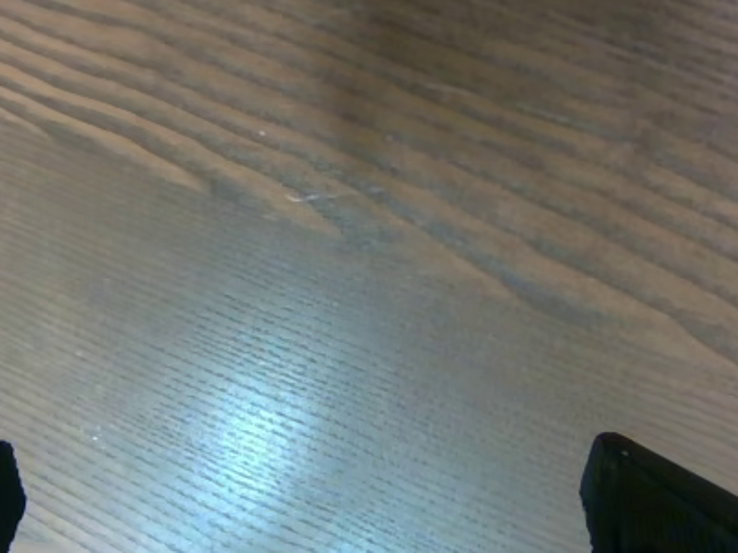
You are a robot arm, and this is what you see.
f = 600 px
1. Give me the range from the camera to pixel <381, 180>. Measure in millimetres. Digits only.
240
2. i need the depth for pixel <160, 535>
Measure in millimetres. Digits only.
262
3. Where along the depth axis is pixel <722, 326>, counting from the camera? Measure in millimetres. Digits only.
244
